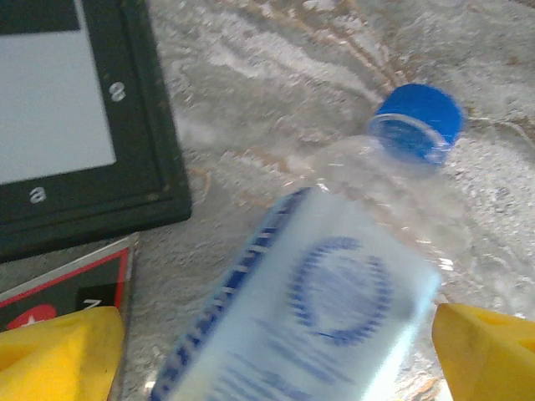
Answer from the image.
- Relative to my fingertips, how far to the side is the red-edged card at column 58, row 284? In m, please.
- It's 0.078 meters to the left.
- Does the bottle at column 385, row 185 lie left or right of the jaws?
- right
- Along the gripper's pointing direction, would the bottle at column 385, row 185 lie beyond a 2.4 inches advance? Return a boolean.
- true
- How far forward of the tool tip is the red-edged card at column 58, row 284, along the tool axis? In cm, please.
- About 2.2 centimeters along the axis.
